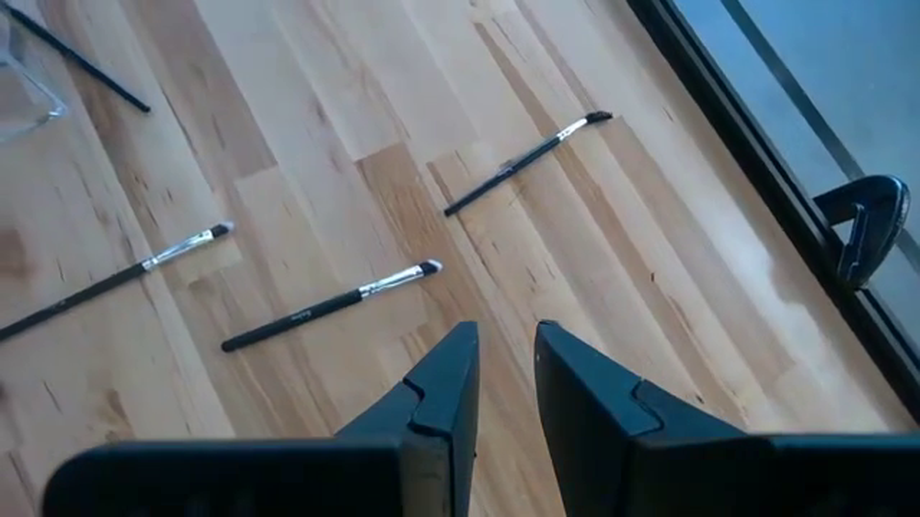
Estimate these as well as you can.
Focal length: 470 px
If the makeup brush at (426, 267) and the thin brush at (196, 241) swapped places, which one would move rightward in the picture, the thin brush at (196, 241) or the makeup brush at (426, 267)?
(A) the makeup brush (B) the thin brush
(B) the thin brush
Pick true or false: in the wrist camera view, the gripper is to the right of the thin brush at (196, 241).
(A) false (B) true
(B) true
